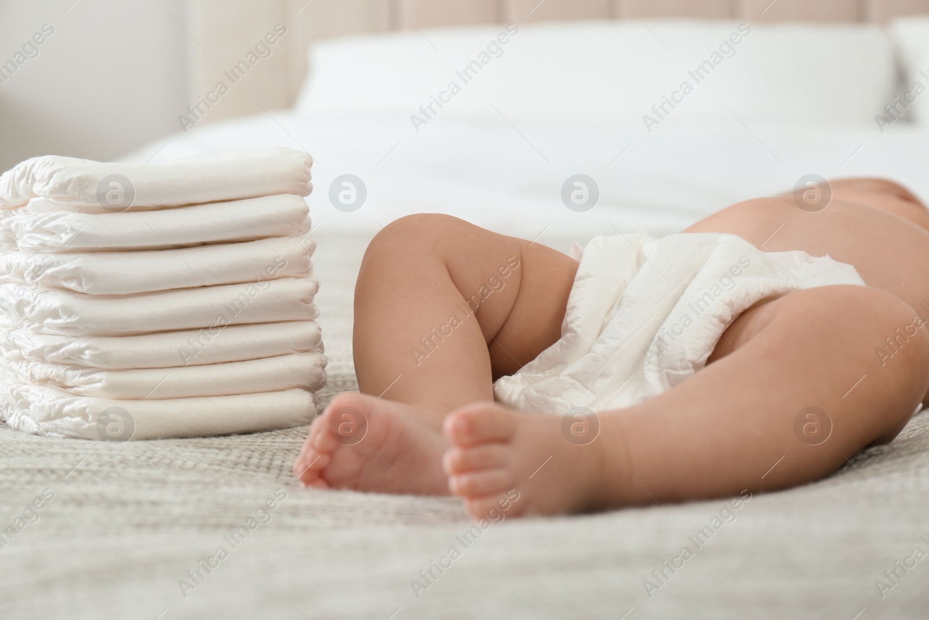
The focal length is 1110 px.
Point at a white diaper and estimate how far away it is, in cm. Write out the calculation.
Position in the image: (655, 316)
Edges: (496, 394), (828, 257)
Span in the image = sqrt((828 - 496)^2 + (394 - 257)^2) = 359 px
Actual span: about 17.0 cm
Distance from the camera = focal length * actual span / span in the image = 1110 * 17.0 / 359 = 52.6 cm
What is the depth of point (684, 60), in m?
1.175
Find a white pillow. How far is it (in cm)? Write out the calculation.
Position in the image: (612, 71)
Edges: (310, 71), (891, 71)
Span in the image = 891 - 310 = 581 px
Actual span: about 62.1 cm
Distance from the camera = focal length * actual span / span in the image = 1110 * 62.1 / 581 = 118.6 cm
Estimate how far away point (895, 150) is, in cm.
96.1
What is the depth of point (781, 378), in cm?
43.6
